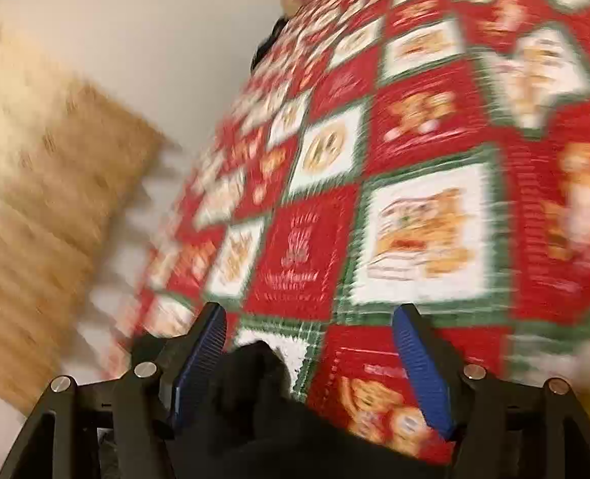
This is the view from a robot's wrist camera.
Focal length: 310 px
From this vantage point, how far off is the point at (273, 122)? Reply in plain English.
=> The point at (273, 122) has a depth from the camera of 43 centimeters.
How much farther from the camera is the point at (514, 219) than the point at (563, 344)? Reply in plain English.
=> How much farther the point at (514, 219) is than the point at (563, 344) from the camera: 4 centimeters.
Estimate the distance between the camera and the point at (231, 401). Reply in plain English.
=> The point at (231, 401) has a depth from the camera of 15 centimeters.
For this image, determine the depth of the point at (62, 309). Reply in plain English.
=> The depth of the point at (62, 309) is 109 centimeters.
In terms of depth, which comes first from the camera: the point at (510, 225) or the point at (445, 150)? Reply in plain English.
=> Weighing the point at (510, 225) against the point at (445, 150) for camera distance, the nearer is the point at (510, 225).
